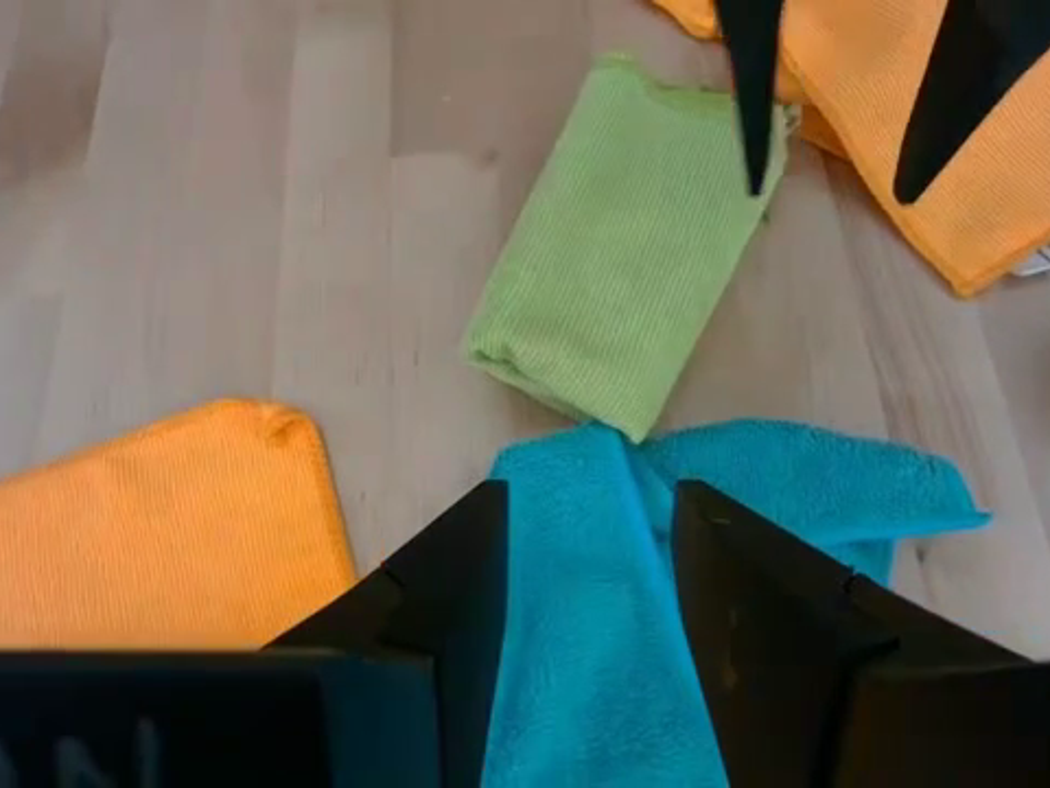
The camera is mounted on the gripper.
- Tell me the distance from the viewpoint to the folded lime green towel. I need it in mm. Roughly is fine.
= 254
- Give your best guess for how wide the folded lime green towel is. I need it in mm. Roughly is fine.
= 79
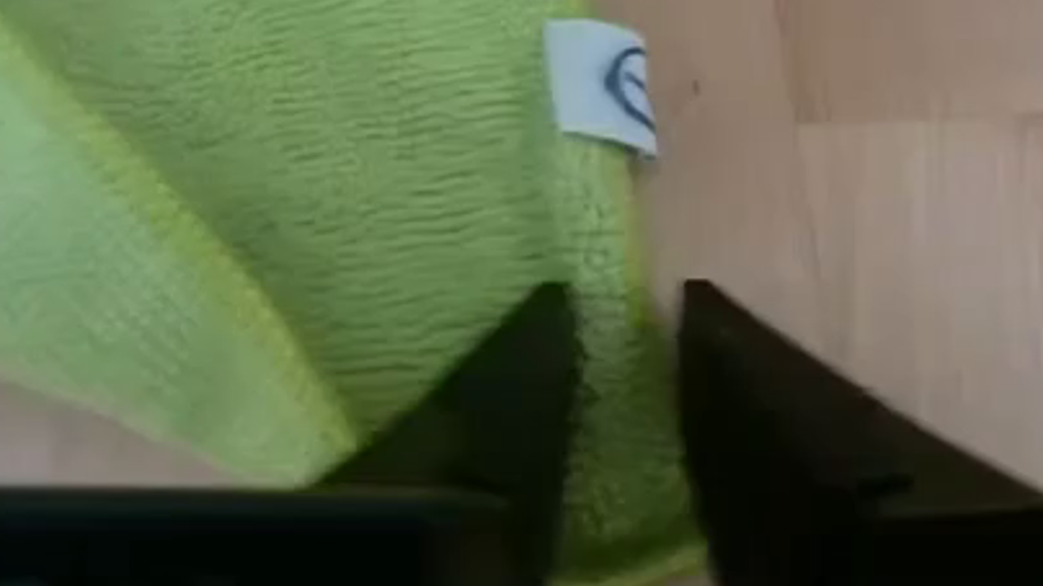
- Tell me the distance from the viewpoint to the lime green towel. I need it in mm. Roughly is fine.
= 120
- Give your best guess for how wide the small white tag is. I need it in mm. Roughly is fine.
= 12
